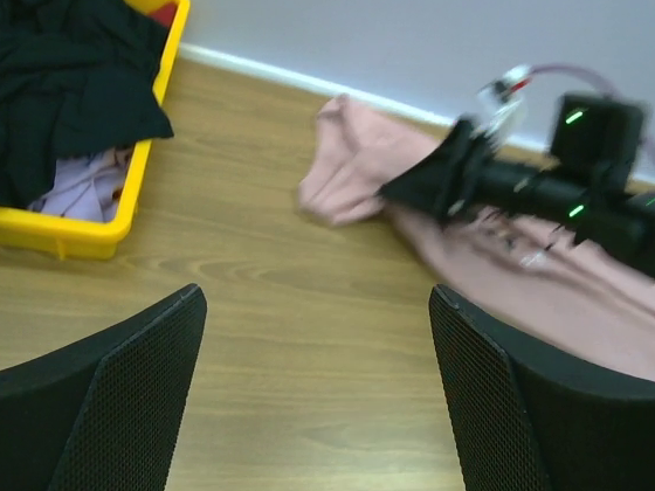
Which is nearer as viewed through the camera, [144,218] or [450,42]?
[144,218]

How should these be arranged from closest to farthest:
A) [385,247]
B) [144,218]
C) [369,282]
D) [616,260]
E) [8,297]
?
[8,297] < [616,260] < [144,218] < [369,282] < [385,247]

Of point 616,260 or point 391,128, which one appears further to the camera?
point 391,128

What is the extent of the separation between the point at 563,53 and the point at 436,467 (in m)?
0.58

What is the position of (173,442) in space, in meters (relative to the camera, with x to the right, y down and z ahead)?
(-0.042, 0.054, 0.126)

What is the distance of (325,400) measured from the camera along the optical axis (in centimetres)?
39.9

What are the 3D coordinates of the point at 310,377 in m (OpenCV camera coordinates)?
(-0.015, 0.116, 0.406)

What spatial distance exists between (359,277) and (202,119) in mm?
262

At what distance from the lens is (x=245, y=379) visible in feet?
1.27

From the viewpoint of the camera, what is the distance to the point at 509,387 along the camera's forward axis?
8.4 cm

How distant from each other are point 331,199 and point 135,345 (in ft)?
1.43

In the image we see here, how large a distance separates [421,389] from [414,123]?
16.25 inches

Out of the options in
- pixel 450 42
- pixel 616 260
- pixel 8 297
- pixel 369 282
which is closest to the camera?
pixel 8 297

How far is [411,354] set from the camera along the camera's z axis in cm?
45.3

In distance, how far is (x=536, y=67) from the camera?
657 millimetres

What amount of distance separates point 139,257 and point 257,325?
12.3 cm

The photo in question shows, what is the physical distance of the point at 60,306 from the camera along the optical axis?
0.37 m

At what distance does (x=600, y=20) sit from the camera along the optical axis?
601 mm

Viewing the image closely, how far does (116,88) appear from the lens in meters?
0.42

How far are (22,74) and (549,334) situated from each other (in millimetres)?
596

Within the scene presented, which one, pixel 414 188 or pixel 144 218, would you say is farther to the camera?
pixel 414 188

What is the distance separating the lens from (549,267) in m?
0.58

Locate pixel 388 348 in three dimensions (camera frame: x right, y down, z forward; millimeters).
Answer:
(60, 101, 448)
